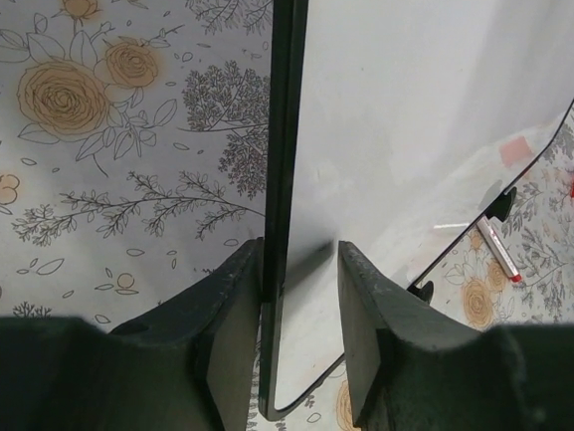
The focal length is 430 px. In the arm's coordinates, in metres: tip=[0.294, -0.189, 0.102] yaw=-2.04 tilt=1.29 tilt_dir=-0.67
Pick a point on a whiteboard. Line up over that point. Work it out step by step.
Whiteboard: pixel (454, 37)
Where the gripper would land: (299, 250)
Error right in the picture: about 0.034 m
Error up in the picture: about 0.074 m
Picture right, in the arm's axes = (cos(yaw), sin(yaw)) = (cos(-2.04), sin(-2.04)) = (-0.452, -0.892)
Picture up, in the arm's axes = (-sin(yaw), cos(yaw)) = (0.892, -0.452)
Move = error right * picture right + error up * picture up = 0.034 * (-0.452, -0.892) + 0.074 * (0.892, -0.452) = (0.051, -0.064) m
New position = tip + move = (0.294, -0.189) + (0.051, -0.064) = (0.345, -0.253) m
Length of the move = sqrt(0.051^2 + (-0.064)^2) = 0.082 m
Already lined up (within 0.02 m)? 0.082 >= 0.02, so no
